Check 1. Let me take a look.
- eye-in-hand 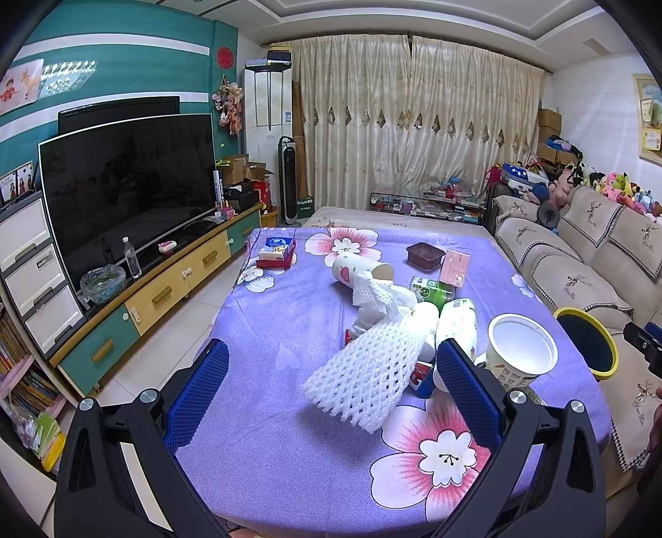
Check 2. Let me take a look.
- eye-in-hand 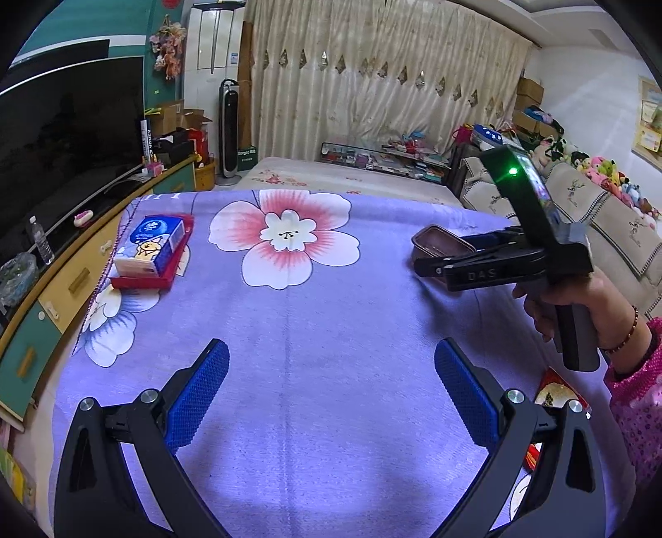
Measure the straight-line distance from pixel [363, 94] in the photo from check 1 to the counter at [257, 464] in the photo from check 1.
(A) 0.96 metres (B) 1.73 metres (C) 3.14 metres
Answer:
C
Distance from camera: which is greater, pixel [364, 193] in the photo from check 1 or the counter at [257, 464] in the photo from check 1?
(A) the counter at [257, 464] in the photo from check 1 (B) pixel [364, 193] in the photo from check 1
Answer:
B
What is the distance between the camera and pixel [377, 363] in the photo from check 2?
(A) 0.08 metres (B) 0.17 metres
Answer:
B
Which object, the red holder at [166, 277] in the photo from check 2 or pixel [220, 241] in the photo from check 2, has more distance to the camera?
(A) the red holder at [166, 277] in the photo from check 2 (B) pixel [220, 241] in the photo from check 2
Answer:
B
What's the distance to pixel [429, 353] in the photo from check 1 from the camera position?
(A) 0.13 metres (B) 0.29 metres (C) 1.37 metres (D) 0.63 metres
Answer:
B
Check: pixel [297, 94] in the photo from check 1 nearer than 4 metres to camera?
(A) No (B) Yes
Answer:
B
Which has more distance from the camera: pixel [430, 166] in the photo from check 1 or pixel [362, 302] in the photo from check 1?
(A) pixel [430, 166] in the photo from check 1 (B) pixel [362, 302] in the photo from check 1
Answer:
A
